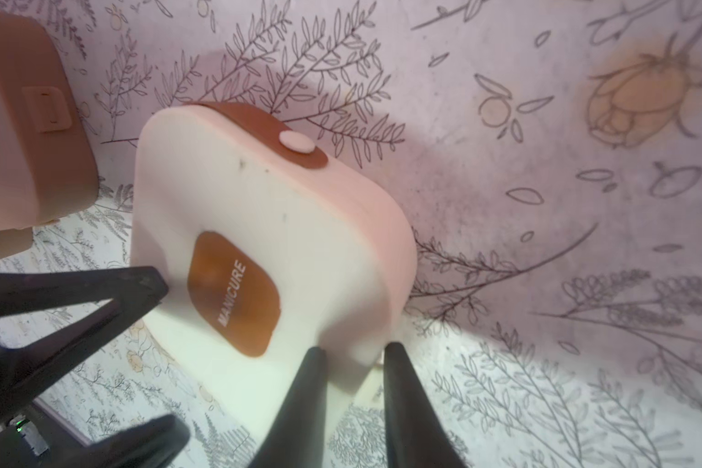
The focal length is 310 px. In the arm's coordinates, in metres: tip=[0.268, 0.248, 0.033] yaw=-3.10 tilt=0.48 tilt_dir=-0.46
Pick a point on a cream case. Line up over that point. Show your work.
Cream case: pixel (280, 215)
Going straight down, the gripper lands at: (355, 367)
Error right in the picture: about -0.023 m
Error up in the picture: about 0.043 m
Picture right, in the arm's axes = (cos(yaw), sin(yaw)) = (cos(-3.10), sin(-3.10)) = (-0.999, -0.042)
Picture up, in the arm's axes = (-sin(yaw), cos(yaw)) = (0.042, -0.999)
Move = error right * picture right + error up * picture up = -0.023 * (-0.999, -0.042) + 0.043 * (0.042, -0.999) = (0.025, -0.042) m
Goal = tip + move = (0.268, 0.248) + (0.025, -0.042) = (0.293, 0.206) m
Length of the move = sqrt(0.025^2 + (-0.042)^2) = 0.049 m
Lined up before moving (within 0.02 m)? 0.049 >= 0.02, so no
